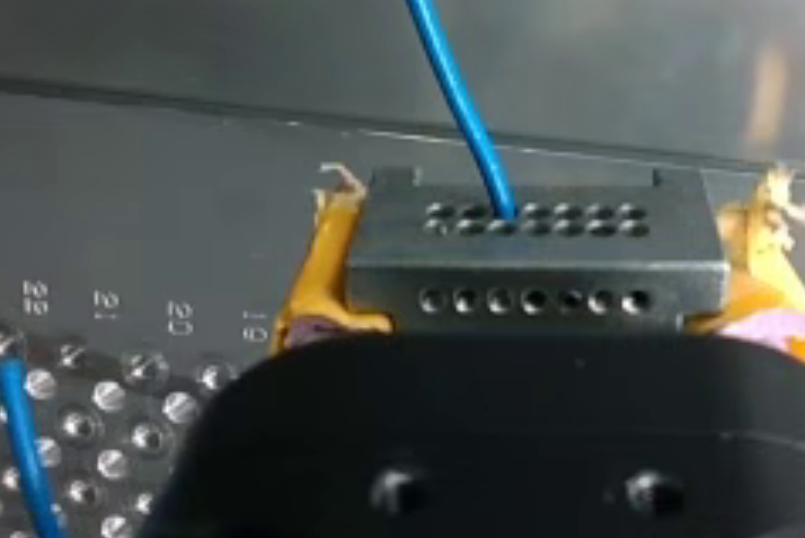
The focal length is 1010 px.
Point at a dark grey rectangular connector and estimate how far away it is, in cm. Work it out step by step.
Position in the image: (607, 255)
Opposite edges: (353, 250), (718, 250)
Size in the image = 718 - 353 = 365 px
Real size: about 4.2 cm
Depth = focal length * real size / size in the image = 1010 * 4.2 / 365 = 11.6 cm
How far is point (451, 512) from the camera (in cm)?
7.0
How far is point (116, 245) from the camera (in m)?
0.25
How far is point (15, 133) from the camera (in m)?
0.25
